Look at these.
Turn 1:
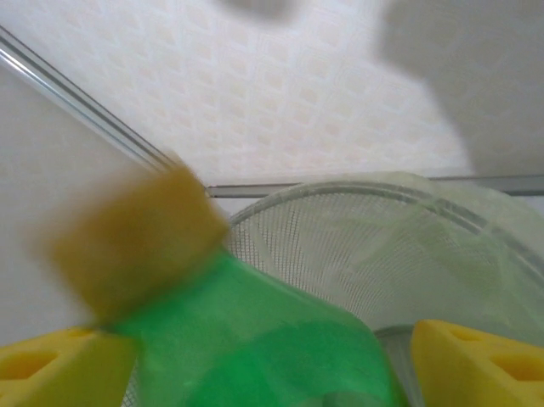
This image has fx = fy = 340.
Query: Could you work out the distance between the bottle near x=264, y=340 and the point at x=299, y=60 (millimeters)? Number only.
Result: 349
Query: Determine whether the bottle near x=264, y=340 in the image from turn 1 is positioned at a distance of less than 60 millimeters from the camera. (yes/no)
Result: no
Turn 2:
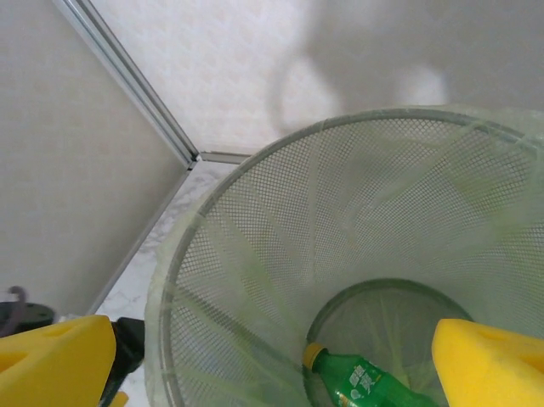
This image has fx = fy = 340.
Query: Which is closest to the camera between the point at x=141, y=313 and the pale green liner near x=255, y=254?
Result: pale green liner near x=255, y=254
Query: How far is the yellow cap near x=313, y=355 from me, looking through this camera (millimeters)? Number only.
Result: 405
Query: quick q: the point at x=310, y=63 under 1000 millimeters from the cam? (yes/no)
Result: yes
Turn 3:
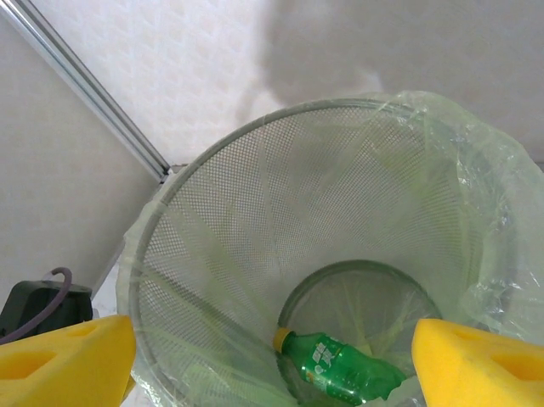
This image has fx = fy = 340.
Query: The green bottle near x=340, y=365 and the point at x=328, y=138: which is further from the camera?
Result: green bottle near x=340, y=365
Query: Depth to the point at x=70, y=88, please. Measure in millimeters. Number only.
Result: 681
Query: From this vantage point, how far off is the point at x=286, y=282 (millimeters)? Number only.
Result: 473
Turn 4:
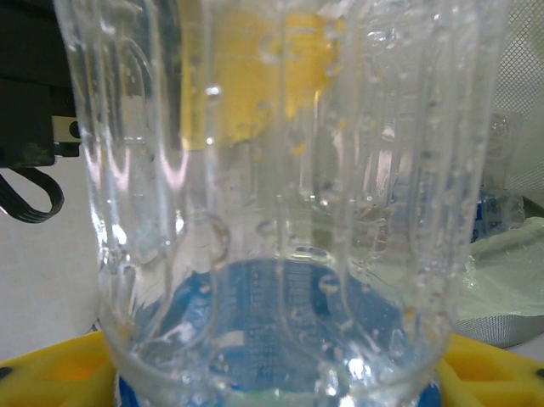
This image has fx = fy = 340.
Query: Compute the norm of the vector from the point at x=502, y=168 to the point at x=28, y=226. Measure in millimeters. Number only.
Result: 735
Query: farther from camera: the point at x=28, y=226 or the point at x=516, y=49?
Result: point at x=28, y=226
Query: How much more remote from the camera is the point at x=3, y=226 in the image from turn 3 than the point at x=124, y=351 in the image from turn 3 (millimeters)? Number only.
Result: 501
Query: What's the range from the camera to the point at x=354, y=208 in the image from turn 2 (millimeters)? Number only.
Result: 338
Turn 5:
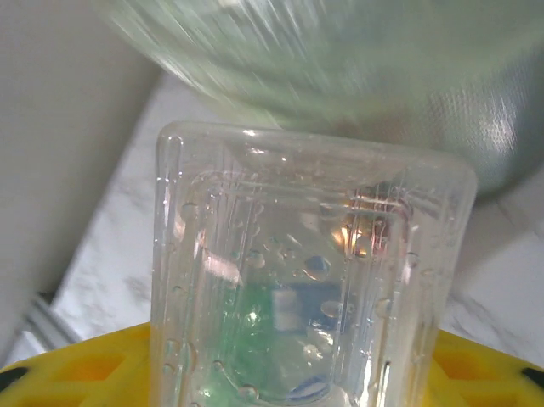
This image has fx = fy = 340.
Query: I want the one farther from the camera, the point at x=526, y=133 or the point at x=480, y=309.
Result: point at x=480, y=309
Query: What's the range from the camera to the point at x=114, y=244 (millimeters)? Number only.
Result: 558
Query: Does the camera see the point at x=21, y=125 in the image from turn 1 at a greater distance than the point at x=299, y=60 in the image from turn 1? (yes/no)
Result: yes
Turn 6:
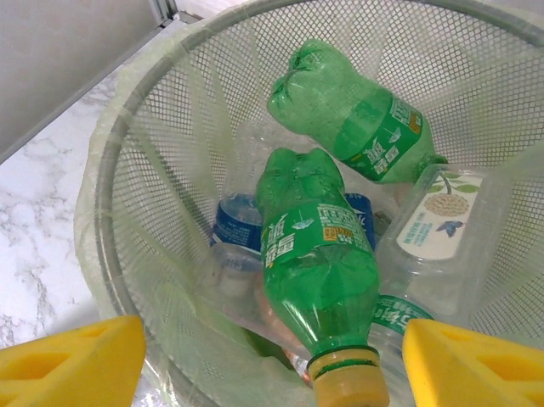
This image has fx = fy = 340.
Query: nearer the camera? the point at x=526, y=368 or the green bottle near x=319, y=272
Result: point at x=526, y=368
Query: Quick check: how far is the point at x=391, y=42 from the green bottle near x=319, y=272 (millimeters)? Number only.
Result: 175
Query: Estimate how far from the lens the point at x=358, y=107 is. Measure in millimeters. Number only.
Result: 219
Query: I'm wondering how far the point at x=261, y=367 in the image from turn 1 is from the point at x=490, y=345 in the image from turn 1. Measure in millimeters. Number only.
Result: 55
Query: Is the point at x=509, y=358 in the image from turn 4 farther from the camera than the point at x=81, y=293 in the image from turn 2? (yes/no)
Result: no
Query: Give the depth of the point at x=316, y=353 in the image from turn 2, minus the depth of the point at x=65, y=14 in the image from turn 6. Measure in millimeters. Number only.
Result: -164
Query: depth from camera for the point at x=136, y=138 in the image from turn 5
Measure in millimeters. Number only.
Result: 640
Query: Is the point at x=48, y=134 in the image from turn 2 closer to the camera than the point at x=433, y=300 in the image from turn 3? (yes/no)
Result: no
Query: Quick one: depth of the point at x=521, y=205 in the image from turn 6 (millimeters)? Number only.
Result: 219
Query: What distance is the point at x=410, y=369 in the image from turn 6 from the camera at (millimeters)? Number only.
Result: 89
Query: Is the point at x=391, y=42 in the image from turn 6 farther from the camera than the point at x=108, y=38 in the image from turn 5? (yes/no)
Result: no
